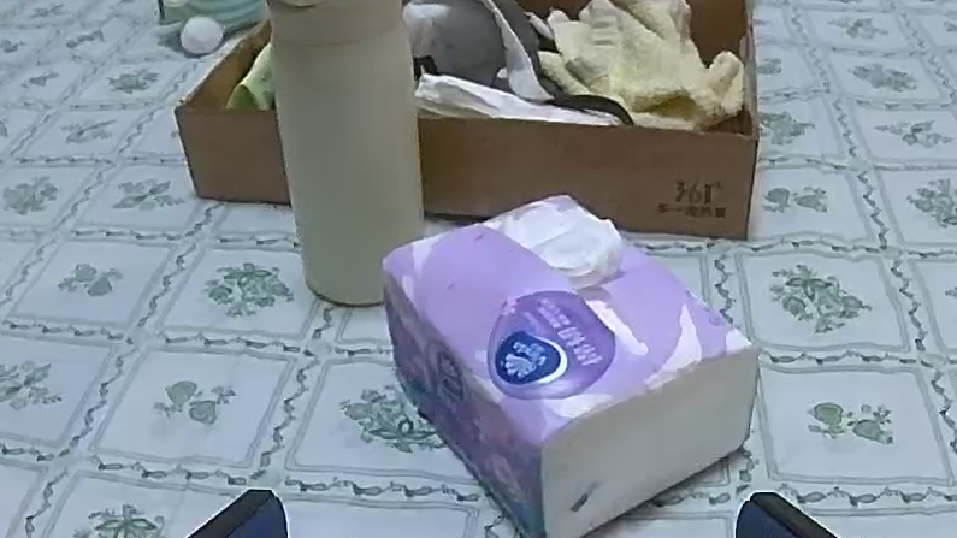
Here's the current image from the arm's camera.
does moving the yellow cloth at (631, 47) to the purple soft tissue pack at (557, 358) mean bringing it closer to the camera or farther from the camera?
closer

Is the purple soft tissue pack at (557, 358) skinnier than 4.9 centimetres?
Nope

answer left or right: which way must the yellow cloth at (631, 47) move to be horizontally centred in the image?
left

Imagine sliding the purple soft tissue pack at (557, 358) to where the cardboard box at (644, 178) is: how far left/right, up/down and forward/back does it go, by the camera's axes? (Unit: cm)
5.4 to the right, 8.3 up, 15.8 forward

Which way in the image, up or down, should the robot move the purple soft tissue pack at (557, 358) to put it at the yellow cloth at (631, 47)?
up

